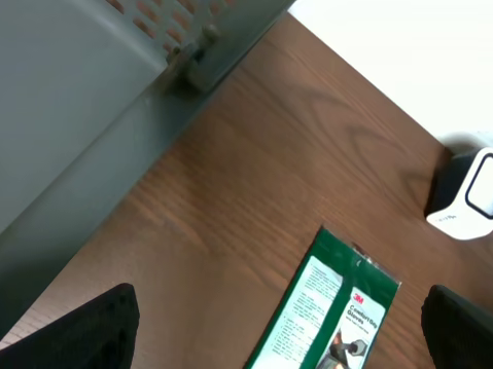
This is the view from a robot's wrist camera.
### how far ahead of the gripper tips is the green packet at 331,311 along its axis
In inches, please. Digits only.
8.9

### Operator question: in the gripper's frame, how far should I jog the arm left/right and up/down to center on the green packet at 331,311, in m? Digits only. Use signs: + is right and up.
[0.061, -0.245]

